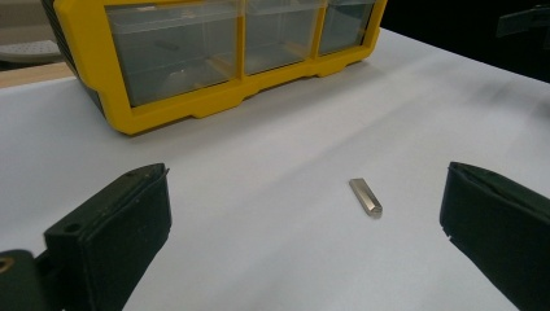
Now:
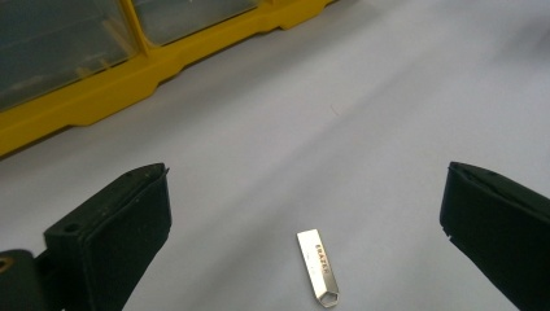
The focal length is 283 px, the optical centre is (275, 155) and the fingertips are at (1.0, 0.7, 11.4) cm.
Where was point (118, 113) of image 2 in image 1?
[216, 114]
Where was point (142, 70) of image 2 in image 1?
[237, 87]
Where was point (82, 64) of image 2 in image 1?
[198, 81]
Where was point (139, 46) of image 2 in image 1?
[238, 72]
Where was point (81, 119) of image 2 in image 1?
[196, 113]
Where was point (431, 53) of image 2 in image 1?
[421, 96]
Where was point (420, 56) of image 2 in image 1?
[414, 97]
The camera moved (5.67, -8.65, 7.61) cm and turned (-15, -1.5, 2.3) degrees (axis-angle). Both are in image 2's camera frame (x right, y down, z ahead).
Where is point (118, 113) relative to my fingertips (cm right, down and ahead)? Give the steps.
In image 1: (216, 114)
Lens distortion: small
Corrected for the turn = (216, 114) rotated by (15, 1.5, -2.3) degrees = (216, 36)
Shift in x = 216 - 118 = 98 px
Pixels from centre = 216 - 275 = -59 px
Depth = (focal length * move right - pixels from centre * move ahead) / shift = (283 * 5.67 - (-59) * 7.61) / 98 = (1604.61 - (-448.99)) / 98 = 2053.6 / 98 = 21.0 cm
Right of the camera = (x - centre x) * depth / focal length = (118 - 275) * 21.0 / 283 = -11.7 cm
Down from the camera = (y - centre y) * depth / focal length = (113 - 155) * 21.0 / 283 = -3.1 cm
From the fingertips = (right, down, depth) - fingertips = (-11.7, -3.1, 21.0) - (1.0, 0.7, 11.4) = (-12.7, -3.8, 9.6) cm
Between the fingers? no
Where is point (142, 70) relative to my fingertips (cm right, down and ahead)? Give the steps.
In image 1: (237, 87)
Lens distortion: small
Corrected for the turn = (237, 87) rotated by (15, 1.5, -2.3) degrees = (236, 3)
Shift in x = 236 - 142 = 94 px
Pixels from centre = 236 - 275 = -39 px
Depth = (focal length * move right - pixels from centre * move ahead) / shift = (283 * 5.67 - (-39) * 7.61) / 94 = (1604.61 - (-296.79)) / 94 = 1901.4 / 94 = 20.2 cm
Right of the camera = (x - centre x) * depth / focal length = (142 - 275) * 20.2 / 283 = -9.5 cm
Down from the camera = (y - centre y) * depth / focal length = (70 - 155) * 20.2 / 283 = -6.1 cm
From the fingertips = (right, down, depth) - fingertips = (-9.5, -6.1, 20.2) - (1.0, 0.7, 11.4) = (-10.5, -6.8, 8.8) cm
Between the fingers? no
